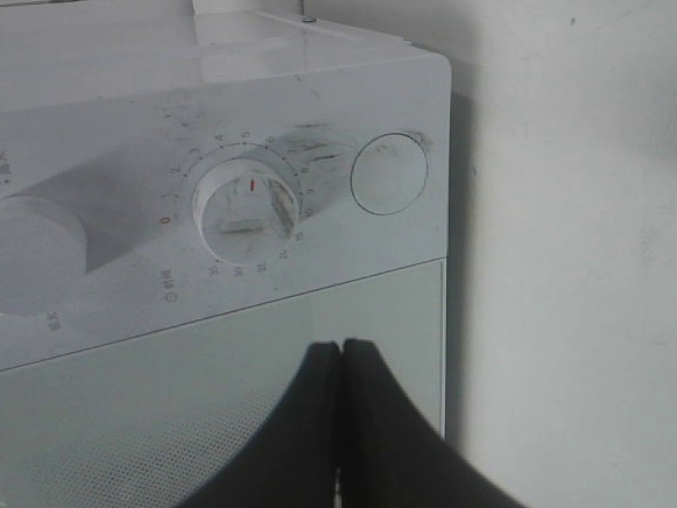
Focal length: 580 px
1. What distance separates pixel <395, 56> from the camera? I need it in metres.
Estimated at 0.230 m.
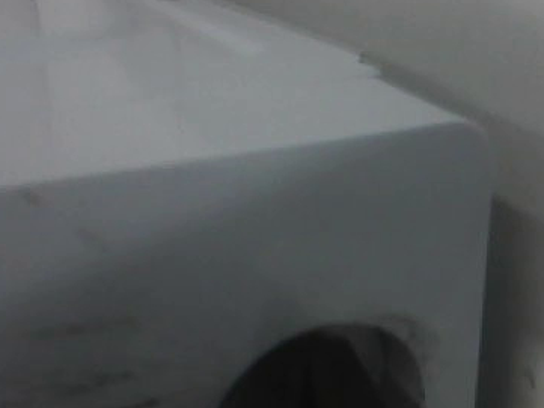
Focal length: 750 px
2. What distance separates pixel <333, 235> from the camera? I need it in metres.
Estimated at 0.102 m.
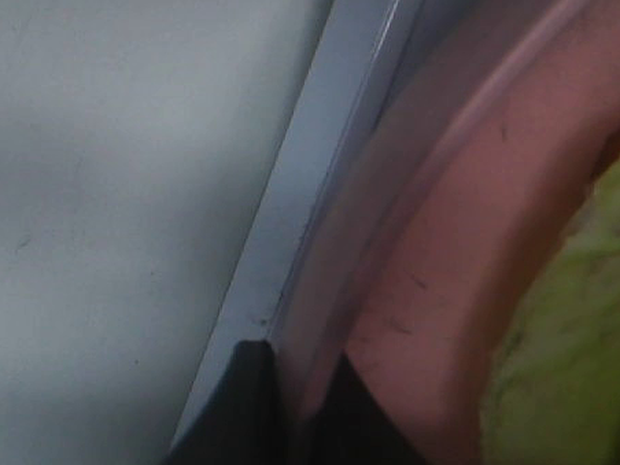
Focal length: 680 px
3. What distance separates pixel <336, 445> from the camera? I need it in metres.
Estimated at 0.085 m.
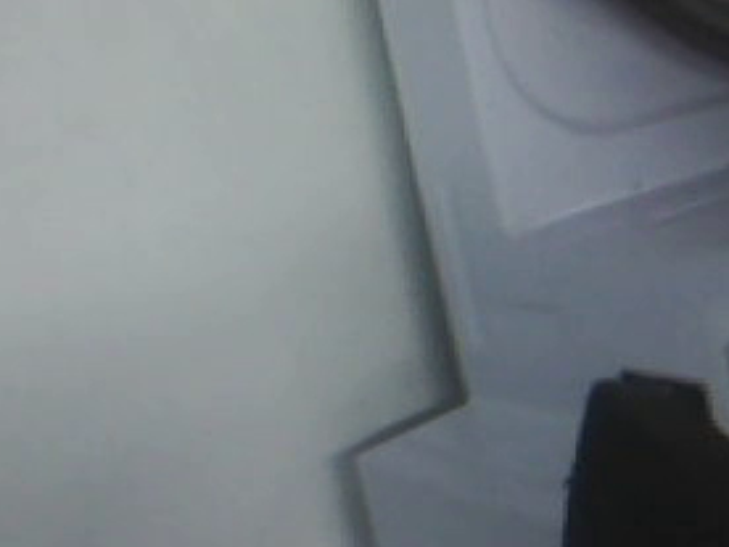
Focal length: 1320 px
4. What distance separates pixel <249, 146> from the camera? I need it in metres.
Estimated at 0.314 m.
